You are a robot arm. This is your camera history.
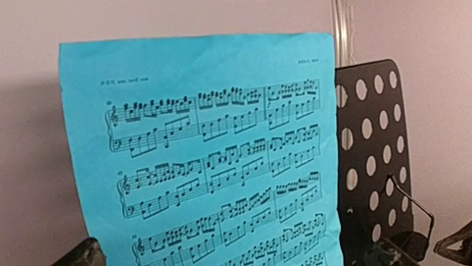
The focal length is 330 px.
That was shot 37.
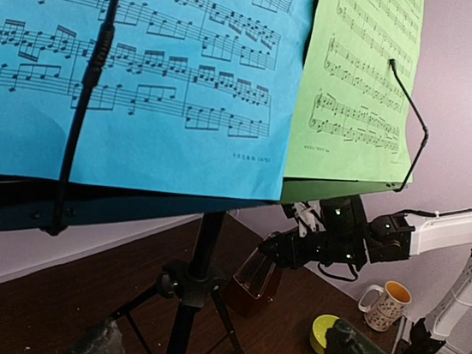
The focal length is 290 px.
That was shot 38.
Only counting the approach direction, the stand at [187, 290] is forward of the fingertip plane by 141 mm.
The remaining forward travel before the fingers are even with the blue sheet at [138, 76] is 66 mm.
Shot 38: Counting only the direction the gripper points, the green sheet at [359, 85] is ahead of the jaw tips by 169 mm.
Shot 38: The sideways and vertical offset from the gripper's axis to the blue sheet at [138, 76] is 39 mm to the left and 83 mm up.
